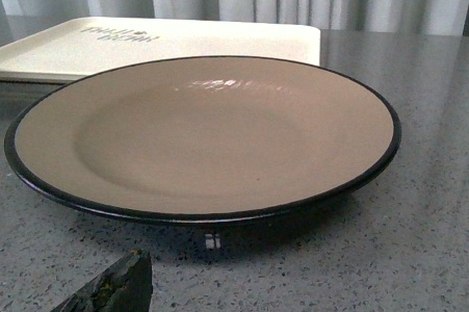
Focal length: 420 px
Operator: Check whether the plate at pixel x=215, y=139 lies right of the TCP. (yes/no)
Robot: No
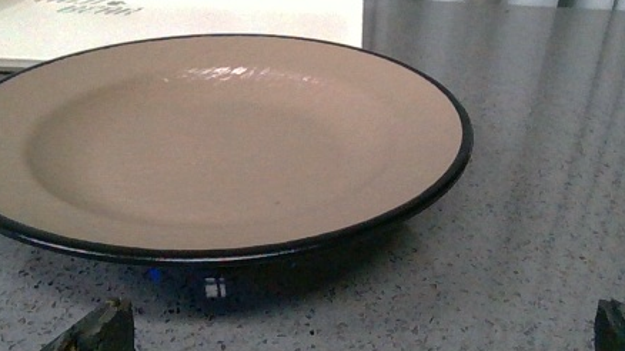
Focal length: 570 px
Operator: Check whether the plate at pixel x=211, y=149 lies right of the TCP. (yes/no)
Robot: No
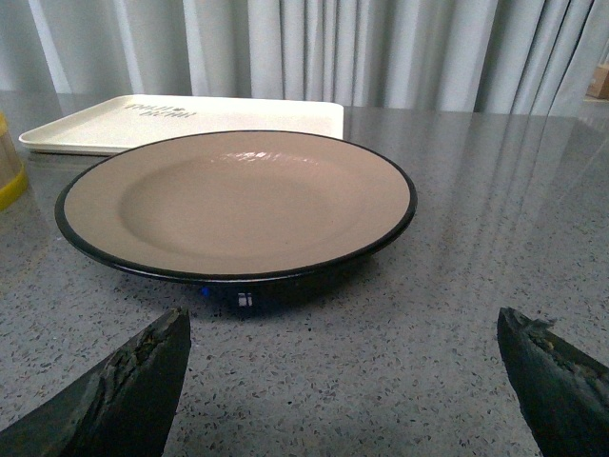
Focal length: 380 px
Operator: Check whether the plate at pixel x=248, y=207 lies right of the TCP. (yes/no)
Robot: No
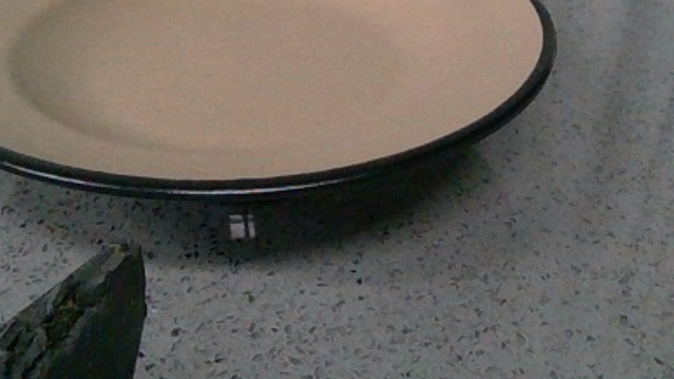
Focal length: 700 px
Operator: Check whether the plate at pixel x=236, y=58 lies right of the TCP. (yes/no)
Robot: No
